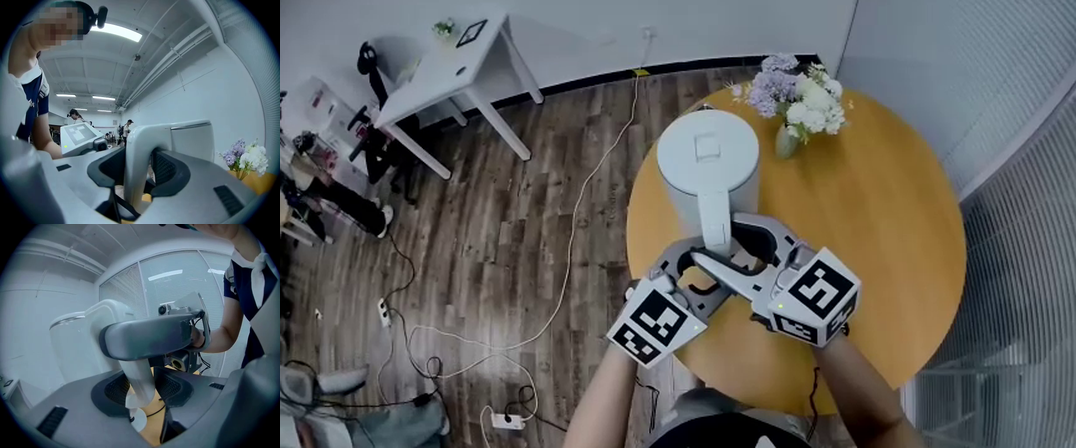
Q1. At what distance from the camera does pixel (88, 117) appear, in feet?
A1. 14.5

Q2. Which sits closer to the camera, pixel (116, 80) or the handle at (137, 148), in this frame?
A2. handle at (137, 148)

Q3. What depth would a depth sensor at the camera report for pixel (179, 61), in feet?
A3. 4.6

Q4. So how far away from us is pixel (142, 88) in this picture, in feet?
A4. 7.5

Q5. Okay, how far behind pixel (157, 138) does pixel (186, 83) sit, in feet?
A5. 4.0

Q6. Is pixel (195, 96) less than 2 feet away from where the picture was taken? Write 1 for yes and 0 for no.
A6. 0

